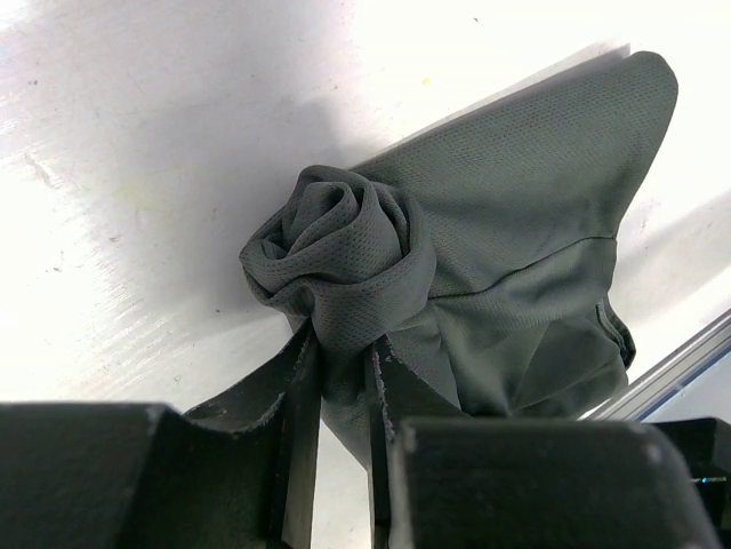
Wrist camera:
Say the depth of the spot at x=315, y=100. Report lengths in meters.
roughly 0.120 meters
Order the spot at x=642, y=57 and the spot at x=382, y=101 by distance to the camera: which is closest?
the spot at x=382, y=101
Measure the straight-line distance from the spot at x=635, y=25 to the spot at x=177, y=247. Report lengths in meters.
roughly 0.175 meters
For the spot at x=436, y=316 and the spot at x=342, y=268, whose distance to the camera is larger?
the spot at x=436, y=316
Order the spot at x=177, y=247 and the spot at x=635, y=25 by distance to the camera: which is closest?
the spot at x=177, y=247
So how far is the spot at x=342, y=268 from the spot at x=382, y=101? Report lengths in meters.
roughly 0.050 meters
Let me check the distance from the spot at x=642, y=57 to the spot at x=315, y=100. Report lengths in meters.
roughly 0.131 meters
